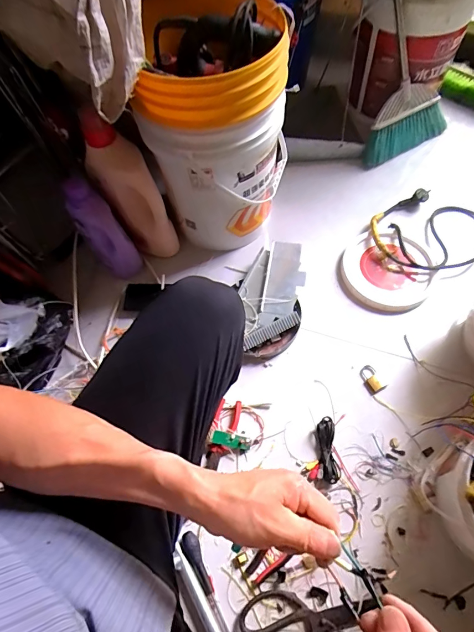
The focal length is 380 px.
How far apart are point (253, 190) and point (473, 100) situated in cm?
88.2

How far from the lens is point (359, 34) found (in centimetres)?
96.9

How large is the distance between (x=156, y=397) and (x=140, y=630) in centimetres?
19.8

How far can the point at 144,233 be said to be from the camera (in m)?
0.953

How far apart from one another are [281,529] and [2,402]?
277mm

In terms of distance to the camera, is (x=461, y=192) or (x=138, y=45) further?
(x=461, y=192)

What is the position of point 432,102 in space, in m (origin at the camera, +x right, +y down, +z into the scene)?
(0.562, -0.617, 1.072)

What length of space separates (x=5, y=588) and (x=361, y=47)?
1.257 meters

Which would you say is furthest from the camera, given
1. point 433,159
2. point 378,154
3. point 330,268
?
point 433,159

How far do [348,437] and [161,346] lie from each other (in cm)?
50.1

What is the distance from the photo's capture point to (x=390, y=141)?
1074 mm

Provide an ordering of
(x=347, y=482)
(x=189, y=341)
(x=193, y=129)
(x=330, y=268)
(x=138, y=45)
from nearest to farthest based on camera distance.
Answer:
(x=189, y=341) → (x=138, y=45) → (x=193, y=129) → (x=347, y=482) → (x=330, y=268)

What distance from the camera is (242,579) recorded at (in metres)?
0.667

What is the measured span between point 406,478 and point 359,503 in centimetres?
10.4

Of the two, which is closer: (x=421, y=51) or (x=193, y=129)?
(x=193, y=129)

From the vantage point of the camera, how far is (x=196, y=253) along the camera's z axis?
100.1cm

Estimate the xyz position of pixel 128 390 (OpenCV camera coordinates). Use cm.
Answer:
(-12.1, 8.3, 42.2)

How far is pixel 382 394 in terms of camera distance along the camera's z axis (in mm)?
793

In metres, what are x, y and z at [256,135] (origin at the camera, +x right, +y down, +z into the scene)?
(0.037, -0.339, 0.703)

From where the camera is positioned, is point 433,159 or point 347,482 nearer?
point 347,482

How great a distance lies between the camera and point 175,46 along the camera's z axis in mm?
695

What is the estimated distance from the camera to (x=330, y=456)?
0.736 meters

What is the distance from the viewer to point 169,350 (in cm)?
42.7
